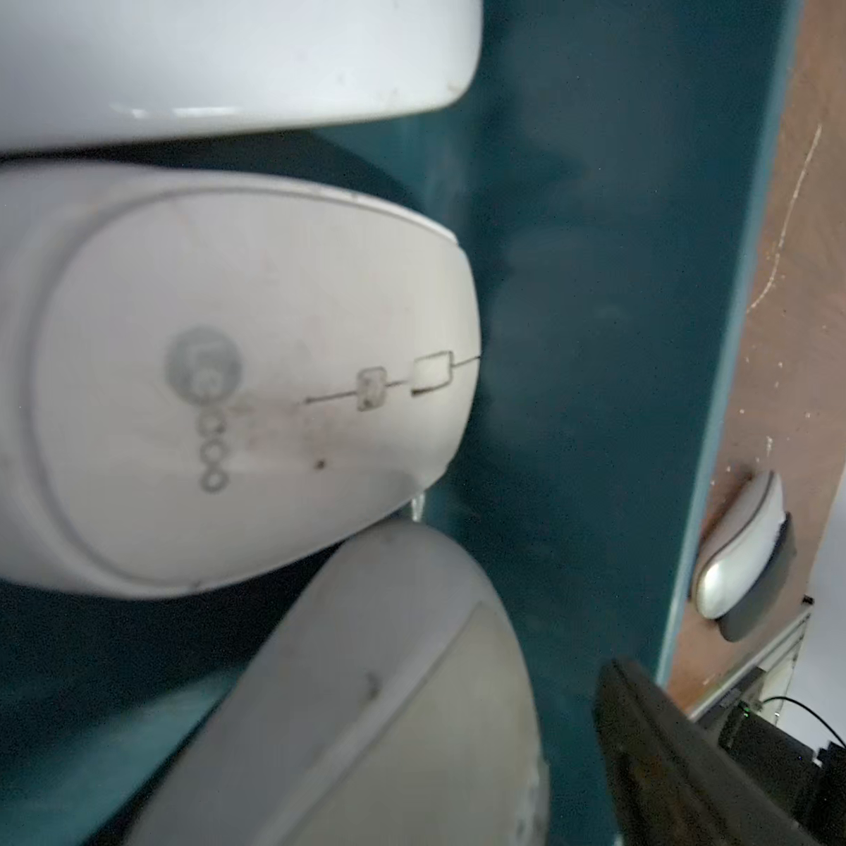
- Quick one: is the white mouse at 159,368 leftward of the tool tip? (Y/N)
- Y
